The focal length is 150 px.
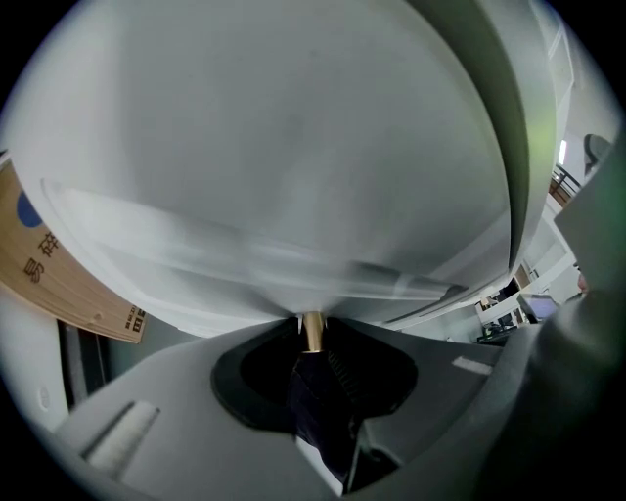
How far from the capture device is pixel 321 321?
97mm

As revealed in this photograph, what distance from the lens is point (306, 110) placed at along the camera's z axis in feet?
0.07

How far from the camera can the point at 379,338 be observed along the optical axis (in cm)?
6.1

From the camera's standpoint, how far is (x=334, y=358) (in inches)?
3.09
